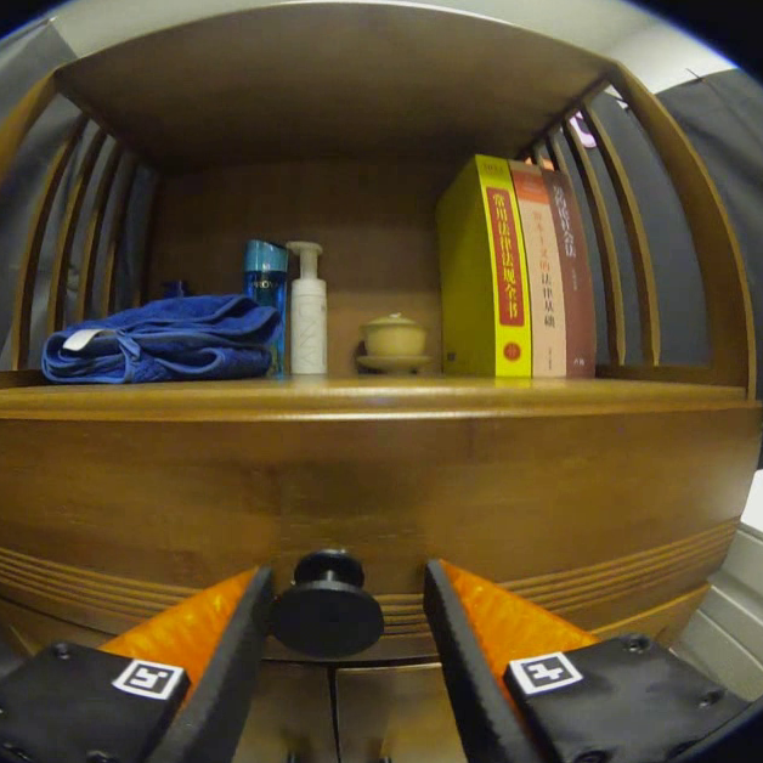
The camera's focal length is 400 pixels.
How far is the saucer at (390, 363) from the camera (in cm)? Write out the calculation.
Physical size ≈ 8.3 cm
Opposite edges: (357, 363), (428, 363)
Apparent size = 428 - 357 = 71 px
Distance from the camera = focal length * physical size / apparent size = 400 * 8.3 / 71 = 46.8 cm
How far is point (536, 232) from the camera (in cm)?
33.9
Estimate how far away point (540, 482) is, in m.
0.17
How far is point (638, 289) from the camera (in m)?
0.27
